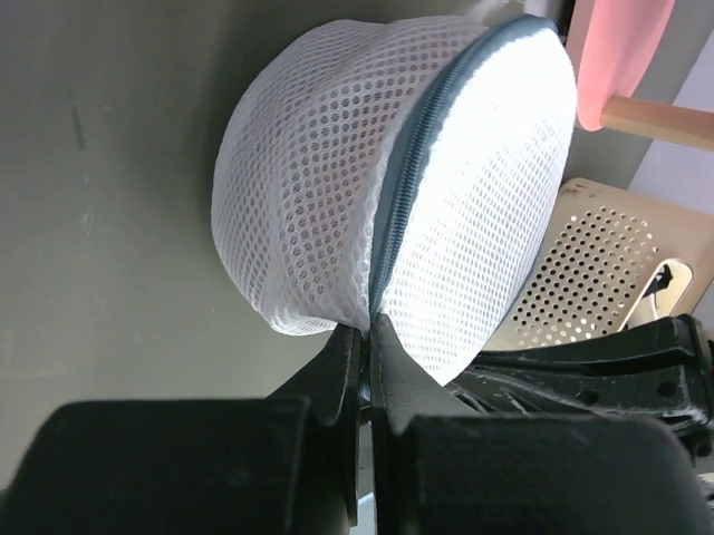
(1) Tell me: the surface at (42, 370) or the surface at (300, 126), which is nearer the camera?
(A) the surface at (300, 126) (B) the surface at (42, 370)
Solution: (A) the surface at (300, 126)
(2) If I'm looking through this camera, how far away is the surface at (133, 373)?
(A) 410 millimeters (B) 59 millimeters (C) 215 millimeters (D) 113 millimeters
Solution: (C) 215 millimeters
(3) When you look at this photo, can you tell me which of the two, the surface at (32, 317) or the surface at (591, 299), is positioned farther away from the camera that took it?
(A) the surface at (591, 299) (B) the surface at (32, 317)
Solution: (A) the surface at (591, 299)
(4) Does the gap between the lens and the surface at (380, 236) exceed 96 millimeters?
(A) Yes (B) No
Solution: (A) Yes
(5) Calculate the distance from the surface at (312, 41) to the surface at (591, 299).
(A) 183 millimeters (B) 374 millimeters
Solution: (B) 374 millimeters
